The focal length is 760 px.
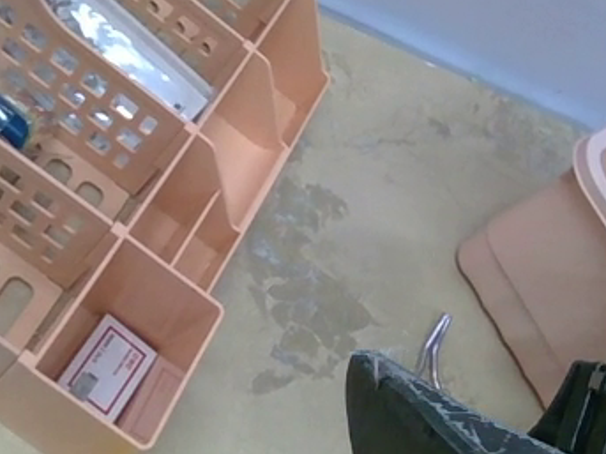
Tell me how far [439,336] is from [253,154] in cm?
19.2

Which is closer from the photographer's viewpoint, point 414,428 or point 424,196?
point 414,428

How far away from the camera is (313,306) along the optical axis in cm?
51.8

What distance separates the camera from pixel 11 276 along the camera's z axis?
40.0cm

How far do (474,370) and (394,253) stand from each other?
0.102 metres

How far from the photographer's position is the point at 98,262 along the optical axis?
37.3cm

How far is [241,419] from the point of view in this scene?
0.452 metres

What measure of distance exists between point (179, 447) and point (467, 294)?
279 millimetres

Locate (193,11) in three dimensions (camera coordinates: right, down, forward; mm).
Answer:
(-66, -129, 451)

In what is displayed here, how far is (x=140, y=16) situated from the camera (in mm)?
468

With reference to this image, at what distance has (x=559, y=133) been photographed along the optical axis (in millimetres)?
776

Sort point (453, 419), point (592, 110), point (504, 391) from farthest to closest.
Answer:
point (592, 110) → point (504, 391) → point (453, 419)

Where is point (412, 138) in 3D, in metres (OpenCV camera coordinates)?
(0.087, -0.073, 0.651)

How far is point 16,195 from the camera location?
14.29 inches

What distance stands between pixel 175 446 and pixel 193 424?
0.017m

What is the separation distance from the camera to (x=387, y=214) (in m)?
0.596

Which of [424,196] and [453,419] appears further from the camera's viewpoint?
[424,196]

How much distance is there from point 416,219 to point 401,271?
5.2 cm

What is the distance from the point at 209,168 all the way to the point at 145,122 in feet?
0.146

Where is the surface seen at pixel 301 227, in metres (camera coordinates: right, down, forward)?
(-0.003, 0.000, 0.542)

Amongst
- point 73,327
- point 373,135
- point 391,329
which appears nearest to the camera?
point 73,327

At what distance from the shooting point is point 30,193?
359mm

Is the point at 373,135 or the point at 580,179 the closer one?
the point at 580,179
